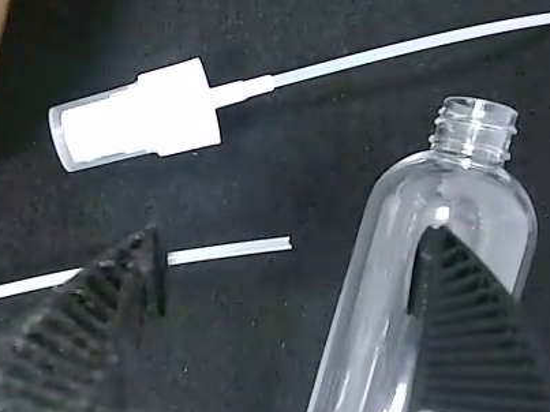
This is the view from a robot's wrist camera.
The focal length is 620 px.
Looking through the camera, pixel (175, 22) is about 0.170 m away.
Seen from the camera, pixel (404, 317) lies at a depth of 0.158 m.
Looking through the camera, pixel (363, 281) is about 0.164 m away.
